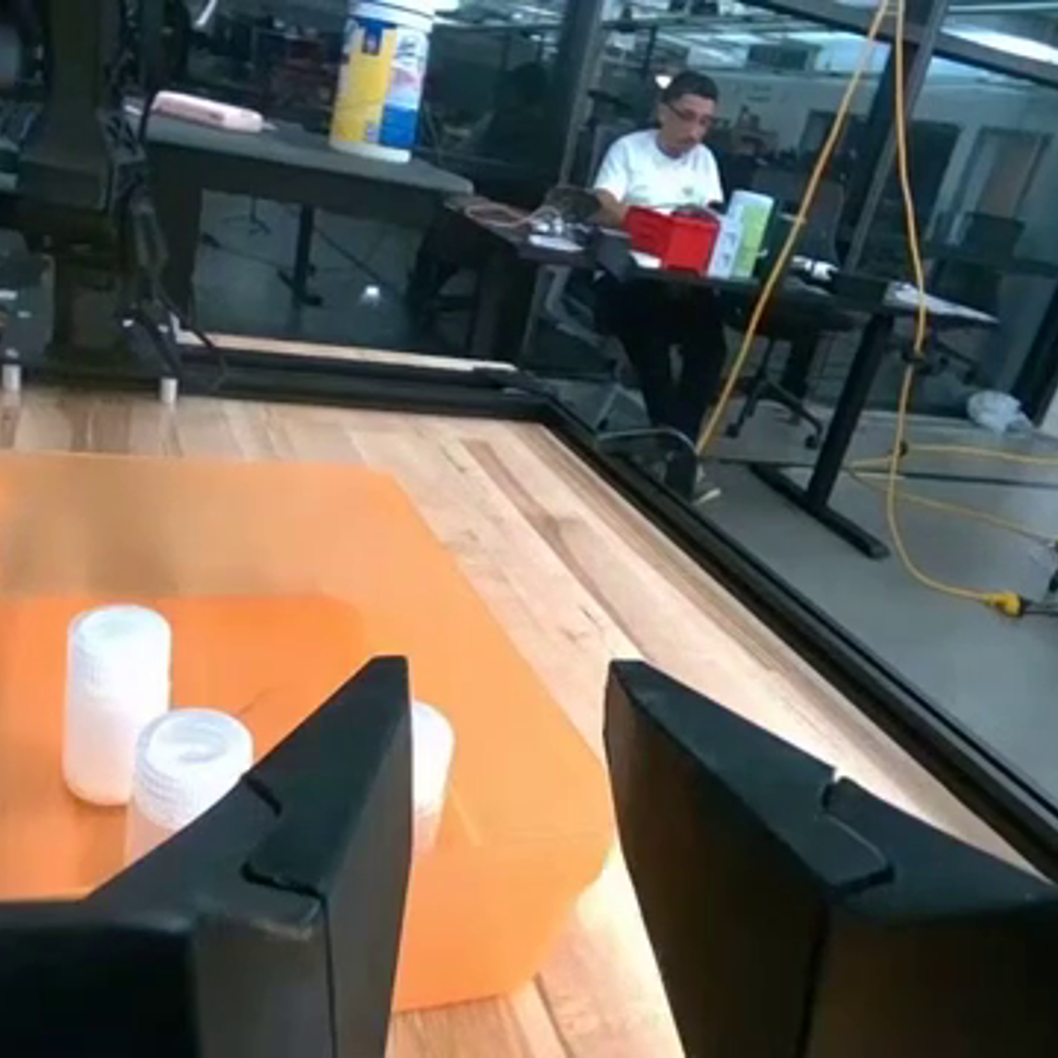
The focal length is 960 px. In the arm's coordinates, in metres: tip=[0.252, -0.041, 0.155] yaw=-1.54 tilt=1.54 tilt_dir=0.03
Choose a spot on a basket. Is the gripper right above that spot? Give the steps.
Basket: pixel (36, 592)
Spot straight below the gripper: below the picture
Offset right in the picture ≈ -0.166 m
Offset up in the picture ≈ 0.289 m
Picture right, in the arm's axes = (cos(yaw), sin(yaw)) = (cos(-1.54), sin(-1.54)) = (0.031, -1.000)
Picture up, in the arm's axes = (-sin(yaw), cos(yaw)) = (1.000, 0.031)
Move = offset right · picture right + offset up · picture up = -0.166 · (0.031, -1.000) + 0.289 · (1.000, 0.031) = (0.284, 0.175) m
New position = tip + move = (0.252, -0.041) + (0.284, 0.175) = (0.536, 0.134) m
Distance to move = √(0.284² + 0.175²) = 0.334 m
Lined up (within 0.02 m)? 0.334 ≥ 0.02, so no
